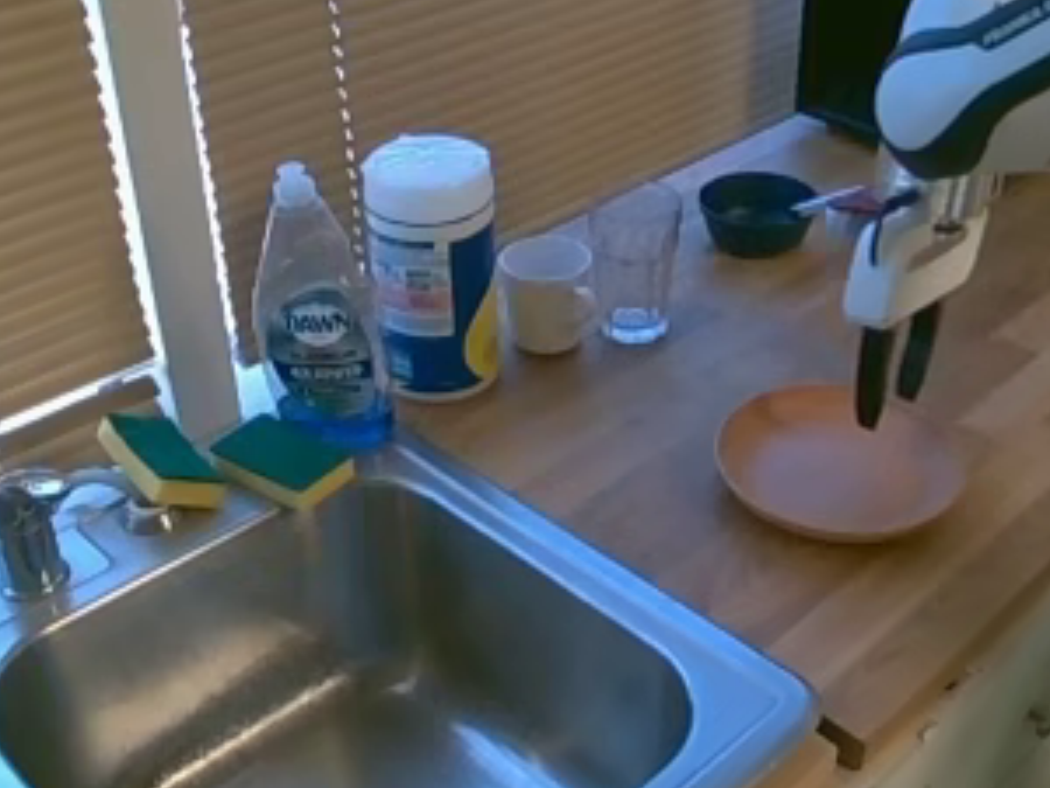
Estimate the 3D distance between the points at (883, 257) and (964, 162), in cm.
11.8
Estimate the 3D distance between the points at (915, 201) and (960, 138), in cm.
15.1
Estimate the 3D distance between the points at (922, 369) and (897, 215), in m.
0.183
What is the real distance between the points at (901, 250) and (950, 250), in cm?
11.4
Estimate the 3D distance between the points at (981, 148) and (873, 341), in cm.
21.0
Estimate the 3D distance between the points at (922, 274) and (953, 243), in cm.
7.0
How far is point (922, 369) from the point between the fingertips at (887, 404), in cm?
4.8
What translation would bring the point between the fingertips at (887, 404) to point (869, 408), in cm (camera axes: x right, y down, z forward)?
-2.5, 0.0, -4.4
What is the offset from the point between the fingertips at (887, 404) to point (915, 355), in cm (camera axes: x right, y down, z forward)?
2.8, -4.0, 2.0
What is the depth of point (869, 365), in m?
1.092
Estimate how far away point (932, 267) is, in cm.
109.5
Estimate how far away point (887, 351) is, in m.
1.080
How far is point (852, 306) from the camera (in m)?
1.042
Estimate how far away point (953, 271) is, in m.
1.140
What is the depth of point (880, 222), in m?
1.018
